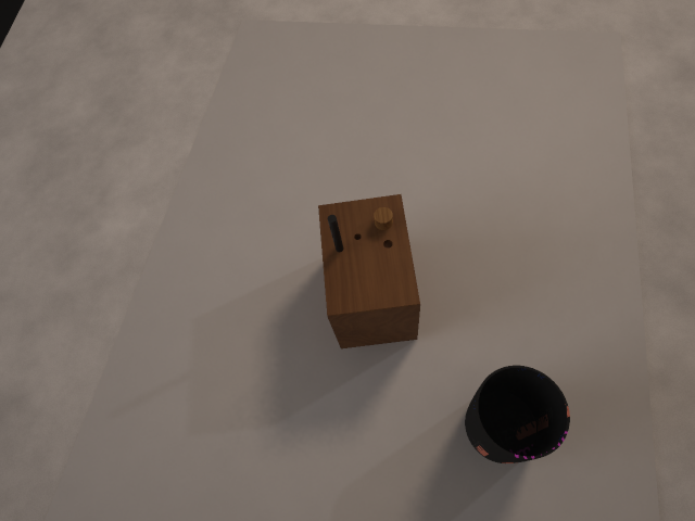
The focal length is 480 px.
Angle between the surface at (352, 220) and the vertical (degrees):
90
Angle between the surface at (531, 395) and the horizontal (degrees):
88
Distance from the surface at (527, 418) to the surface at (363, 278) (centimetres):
16
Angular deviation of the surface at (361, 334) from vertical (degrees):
0
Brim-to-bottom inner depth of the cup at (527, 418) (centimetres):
7
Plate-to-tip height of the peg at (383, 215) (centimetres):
1
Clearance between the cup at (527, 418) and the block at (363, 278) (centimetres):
6
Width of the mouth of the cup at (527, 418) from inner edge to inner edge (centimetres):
5
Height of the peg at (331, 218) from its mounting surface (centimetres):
4
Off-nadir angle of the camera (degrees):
27
